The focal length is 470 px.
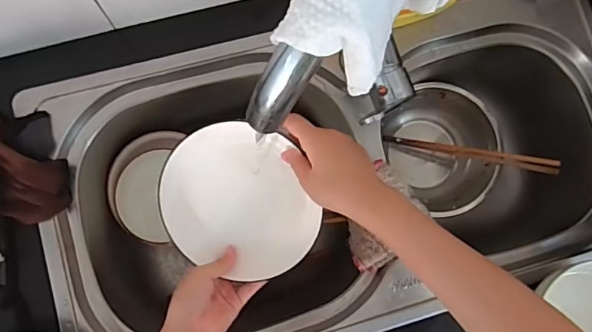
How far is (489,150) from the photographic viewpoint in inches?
26.99

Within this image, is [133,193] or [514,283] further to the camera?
[133,193]

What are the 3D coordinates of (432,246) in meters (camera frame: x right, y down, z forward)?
(0.111, 0.065, 0.381)

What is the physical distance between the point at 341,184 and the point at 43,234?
335 mm

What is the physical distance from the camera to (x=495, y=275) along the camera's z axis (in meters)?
0.367

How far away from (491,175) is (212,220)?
0.417 metres

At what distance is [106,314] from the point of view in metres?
0.519

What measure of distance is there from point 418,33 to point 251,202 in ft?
0.946

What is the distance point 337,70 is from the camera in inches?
22.40

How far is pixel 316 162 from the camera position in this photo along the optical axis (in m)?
0.426

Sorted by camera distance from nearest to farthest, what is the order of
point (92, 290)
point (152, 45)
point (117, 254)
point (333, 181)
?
1. point (333, 181)
2. point (92, 290)
3. point (117, 254)
4. point (152, 45)

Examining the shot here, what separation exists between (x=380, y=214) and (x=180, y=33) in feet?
1.486

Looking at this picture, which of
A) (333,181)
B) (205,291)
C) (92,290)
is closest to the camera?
(333,181)

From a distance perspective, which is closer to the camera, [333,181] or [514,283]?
[514,283]

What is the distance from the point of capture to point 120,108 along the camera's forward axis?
55.1 cm

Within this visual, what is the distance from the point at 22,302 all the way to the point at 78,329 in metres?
0.069

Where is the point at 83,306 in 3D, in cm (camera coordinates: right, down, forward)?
(-23.3, 15.4, 50.8)

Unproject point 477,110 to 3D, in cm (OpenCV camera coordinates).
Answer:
(26.6, -8.2, 68.5)

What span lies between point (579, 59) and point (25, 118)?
2.200 ft

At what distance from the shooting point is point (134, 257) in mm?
643

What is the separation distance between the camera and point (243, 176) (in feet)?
1.655

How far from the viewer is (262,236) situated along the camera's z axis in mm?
504

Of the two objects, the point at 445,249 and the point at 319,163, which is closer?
the point at 445,249
